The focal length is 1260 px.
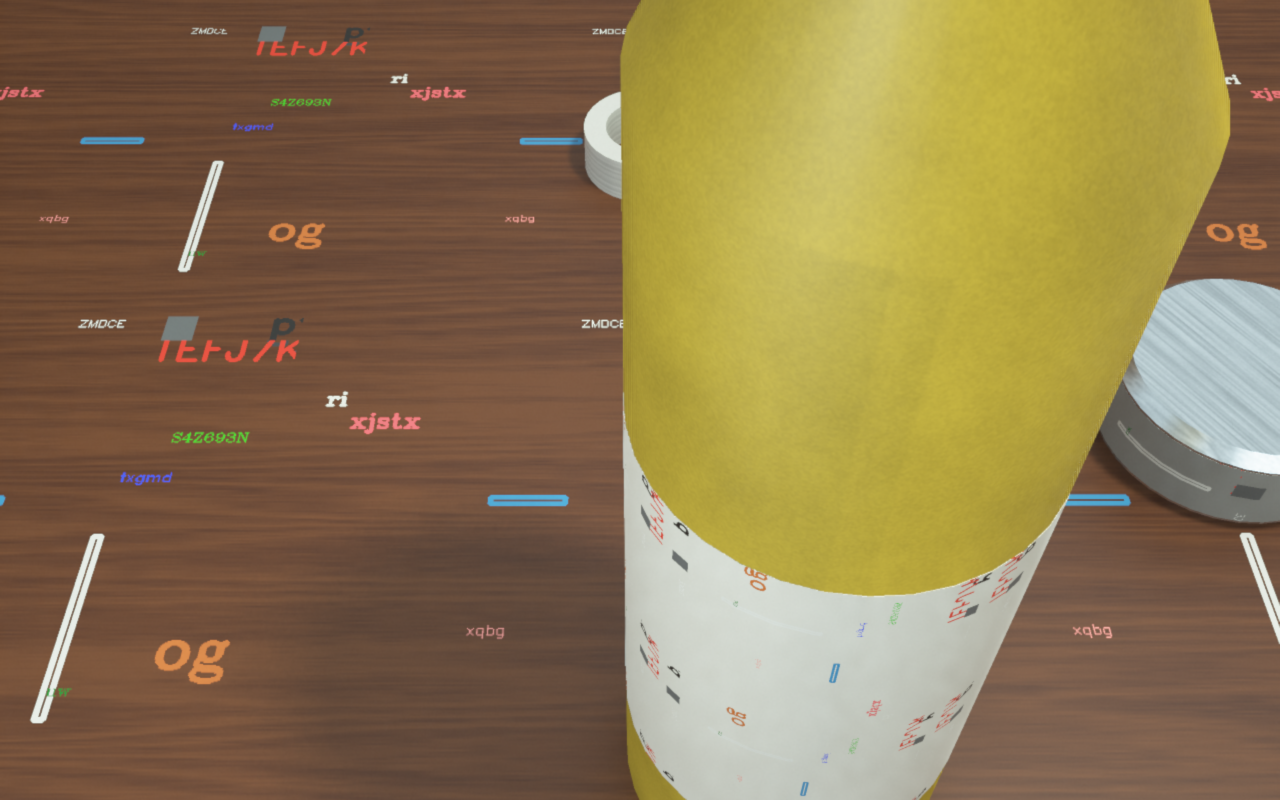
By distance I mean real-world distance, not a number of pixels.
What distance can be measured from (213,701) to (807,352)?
0.27 metres

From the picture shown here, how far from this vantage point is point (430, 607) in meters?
0.39

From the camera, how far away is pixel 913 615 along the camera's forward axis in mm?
223

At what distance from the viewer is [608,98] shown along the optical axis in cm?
52.5

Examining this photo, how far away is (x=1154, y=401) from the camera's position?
0.40 metres

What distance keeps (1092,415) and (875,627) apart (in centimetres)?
5.5

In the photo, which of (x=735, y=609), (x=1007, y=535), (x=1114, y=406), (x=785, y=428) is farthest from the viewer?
(x=1114, y=406)

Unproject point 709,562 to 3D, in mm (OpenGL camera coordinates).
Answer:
(13, -29, -227)

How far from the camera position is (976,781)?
35.7 cm

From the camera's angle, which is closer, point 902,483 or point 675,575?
point 902,483

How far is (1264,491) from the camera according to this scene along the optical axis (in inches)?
15.55

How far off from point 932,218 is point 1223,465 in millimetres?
281

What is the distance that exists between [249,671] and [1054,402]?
27.5 cm

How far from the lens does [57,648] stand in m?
0.38

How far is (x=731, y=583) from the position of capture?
8.95 inches

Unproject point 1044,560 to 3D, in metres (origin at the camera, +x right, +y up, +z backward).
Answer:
(0.130, -0.051, -0.404)

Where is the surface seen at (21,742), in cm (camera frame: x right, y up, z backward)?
(-17.8, -9.9, -36.3)

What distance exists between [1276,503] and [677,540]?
25.7cm

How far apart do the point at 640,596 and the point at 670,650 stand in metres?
0.01

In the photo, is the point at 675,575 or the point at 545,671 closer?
the point at 675,575

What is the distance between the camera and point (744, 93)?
6.29 inches

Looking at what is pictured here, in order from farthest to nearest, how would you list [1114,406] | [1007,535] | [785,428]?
[1114,406] > [1007,535] > [785,428]
